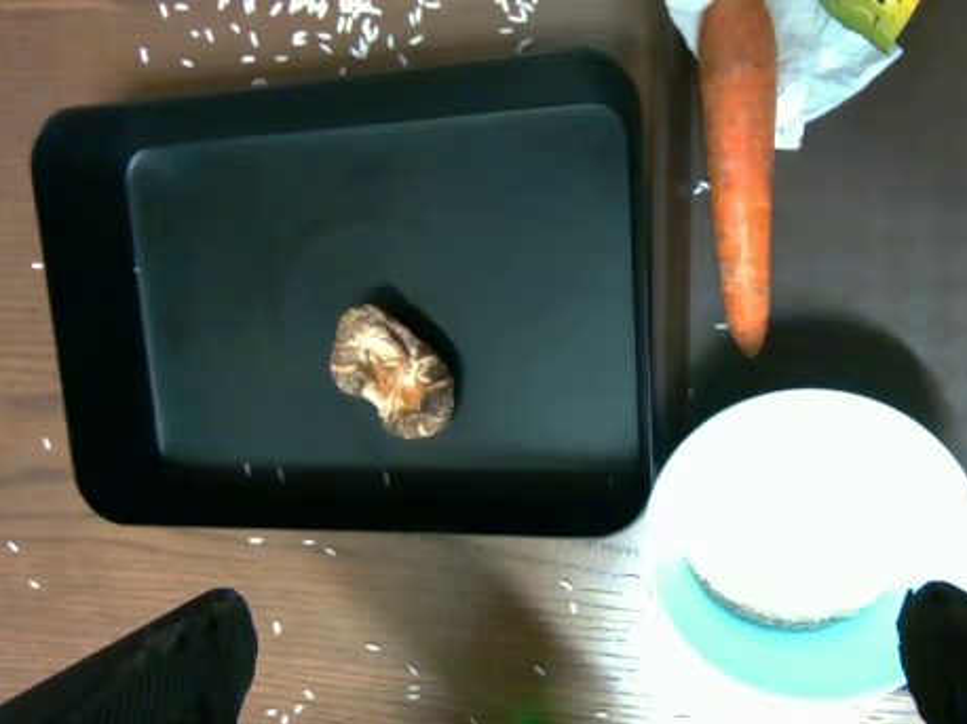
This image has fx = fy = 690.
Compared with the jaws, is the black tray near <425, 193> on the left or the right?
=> left
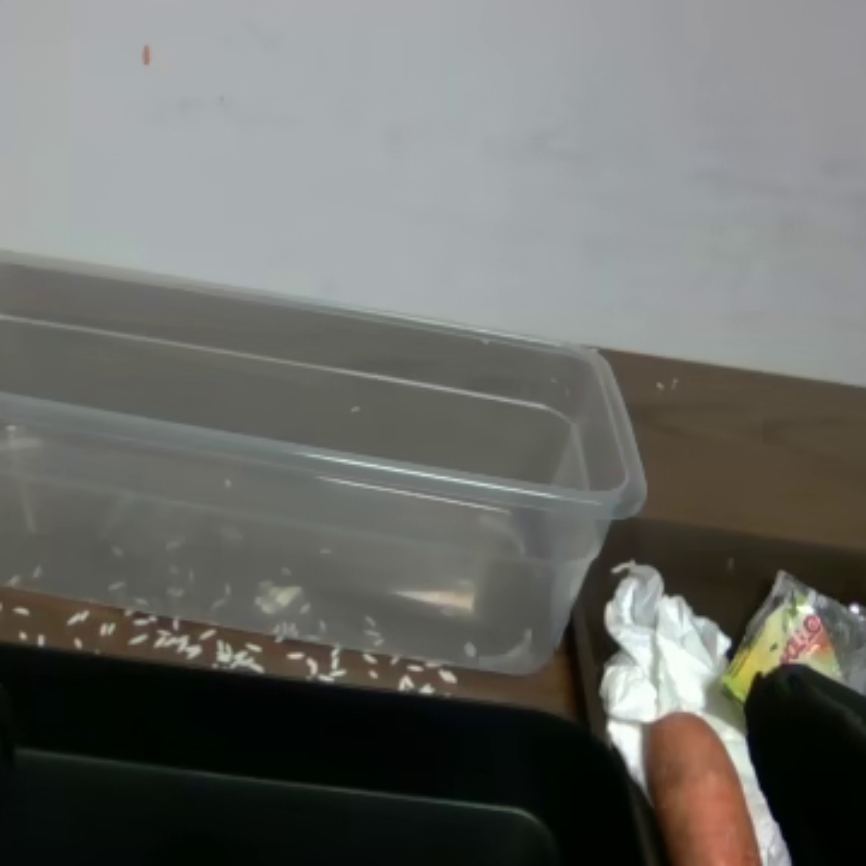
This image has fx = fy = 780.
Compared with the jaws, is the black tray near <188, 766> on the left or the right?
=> left
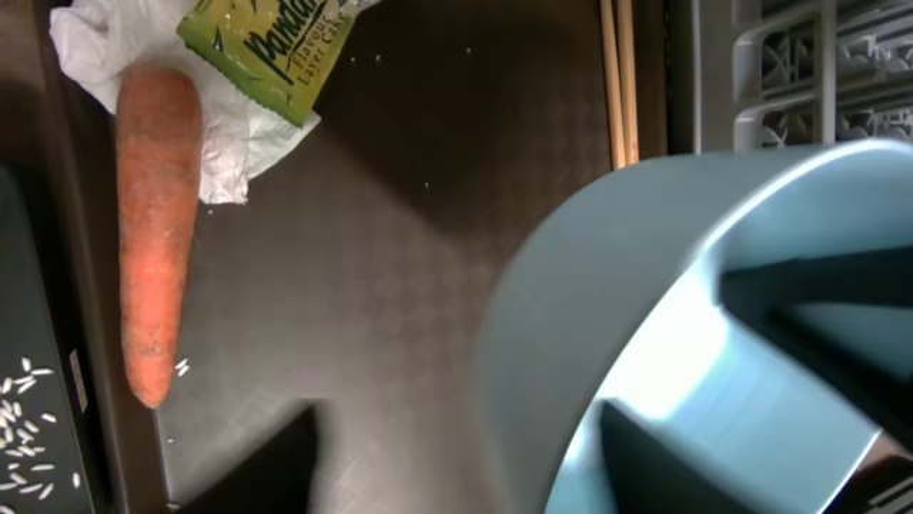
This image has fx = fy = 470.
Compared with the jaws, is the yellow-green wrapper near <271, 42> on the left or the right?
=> left
